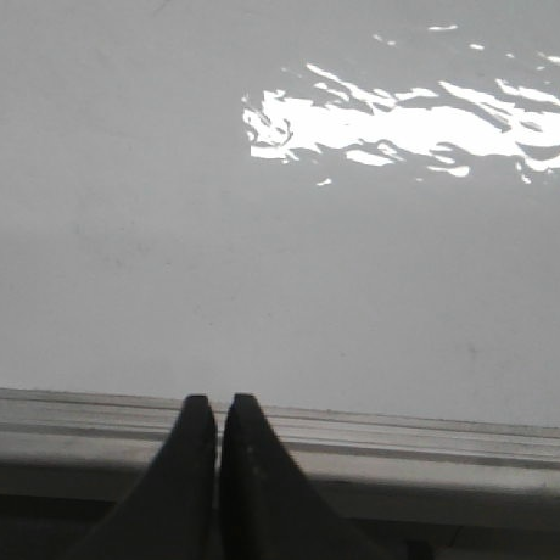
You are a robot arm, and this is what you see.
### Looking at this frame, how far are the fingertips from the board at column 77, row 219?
I'd put it at 3 in.

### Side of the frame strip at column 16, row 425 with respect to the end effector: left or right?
Left, judging by the image.

